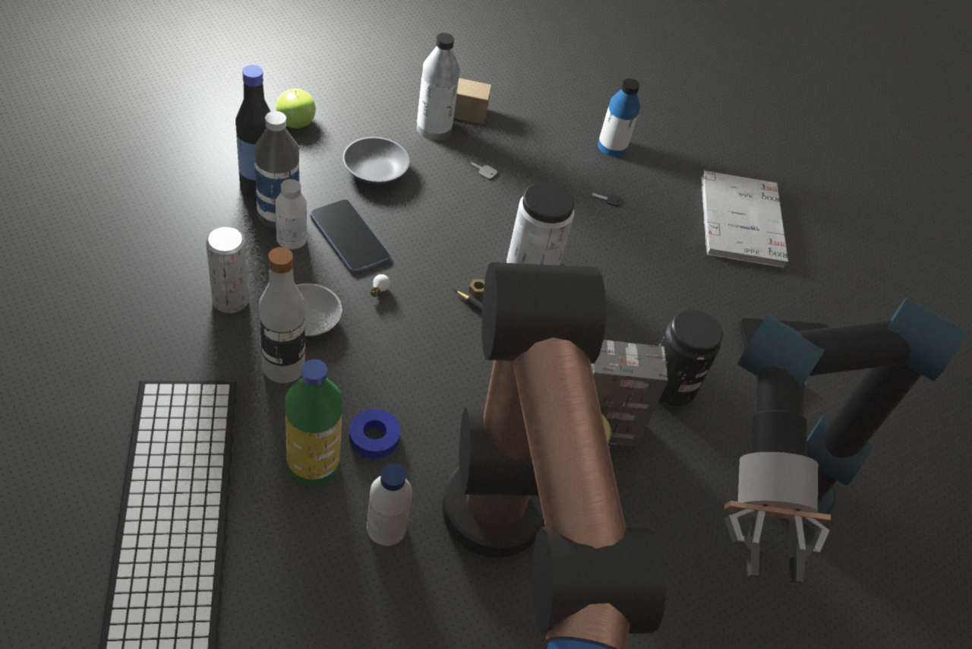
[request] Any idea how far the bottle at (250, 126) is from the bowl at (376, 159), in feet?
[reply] 0.9ft
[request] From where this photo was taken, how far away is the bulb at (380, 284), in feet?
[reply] 5.0ft
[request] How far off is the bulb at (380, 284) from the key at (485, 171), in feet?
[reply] 1.1ft
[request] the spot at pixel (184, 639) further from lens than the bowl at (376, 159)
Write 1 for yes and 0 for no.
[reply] 0
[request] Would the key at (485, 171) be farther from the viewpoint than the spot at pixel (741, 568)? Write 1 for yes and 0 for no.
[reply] 1
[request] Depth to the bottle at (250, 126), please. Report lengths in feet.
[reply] 5.0ft
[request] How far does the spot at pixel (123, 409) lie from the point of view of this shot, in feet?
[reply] 4.4ft
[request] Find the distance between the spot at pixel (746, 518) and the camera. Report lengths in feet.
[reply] 4.5ft
